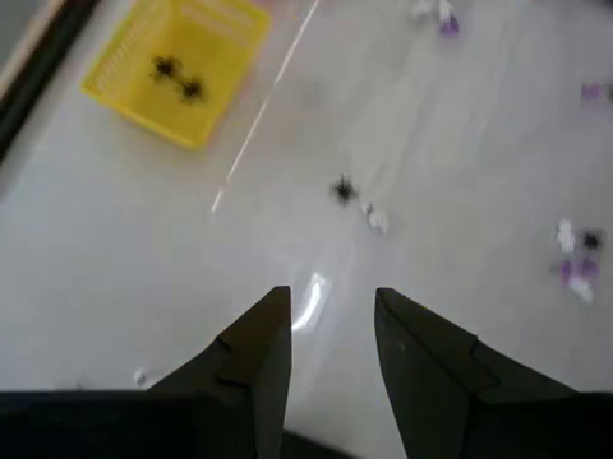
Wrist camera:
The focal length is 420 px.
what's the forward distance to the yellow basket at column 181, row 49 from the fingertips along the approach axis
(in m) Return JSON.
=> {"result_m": 0.364}
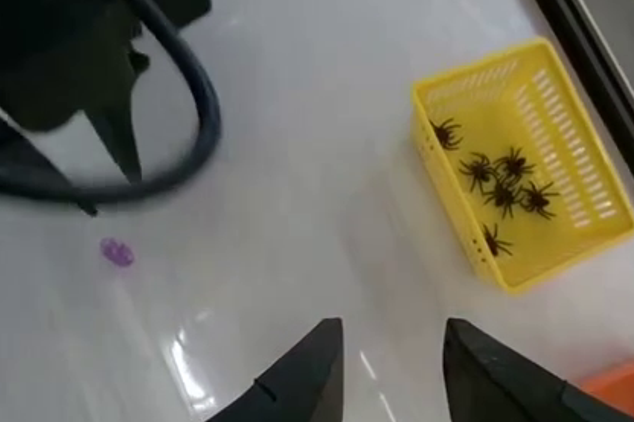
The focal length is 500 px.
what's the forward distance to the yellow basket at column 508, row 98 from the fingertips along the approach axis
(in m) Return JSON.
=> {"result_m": 0.316}
